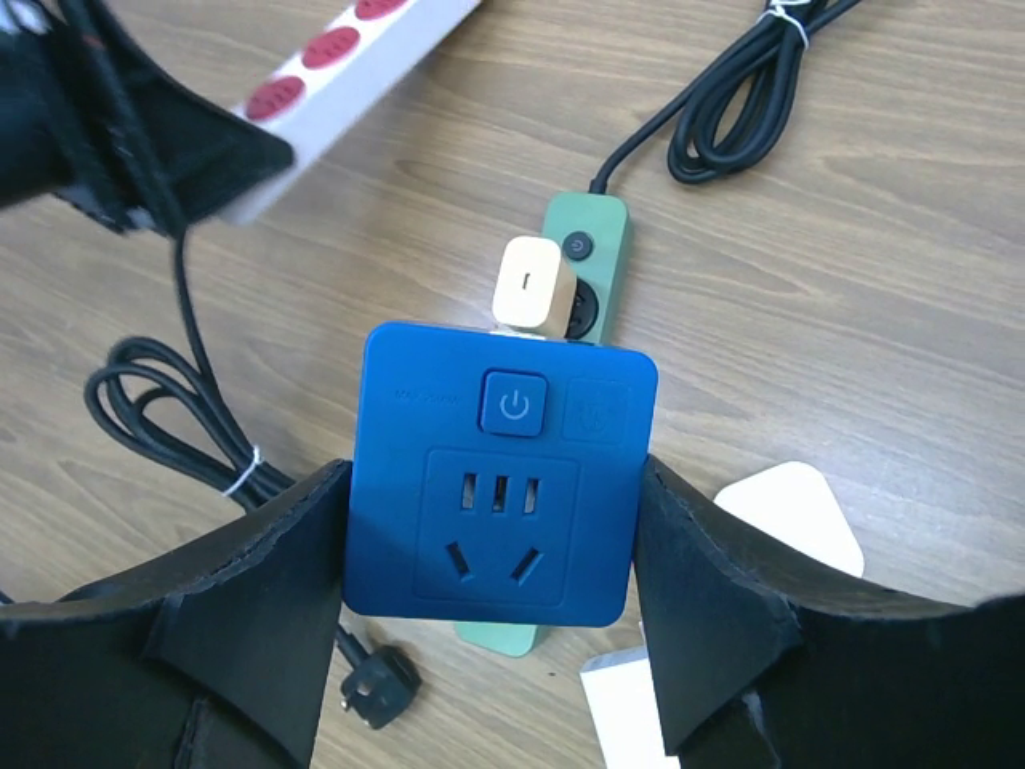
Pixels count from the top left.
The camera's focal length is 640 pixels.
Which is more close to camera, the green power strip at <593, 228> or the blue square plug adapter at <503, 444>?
The blue square plug adapter.
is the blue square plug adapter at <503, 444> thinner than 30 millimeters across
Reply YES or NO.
NO.
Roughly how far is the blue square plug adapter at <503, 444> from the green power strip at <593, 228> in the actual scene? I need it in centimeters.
Around 23.7 centimeters.
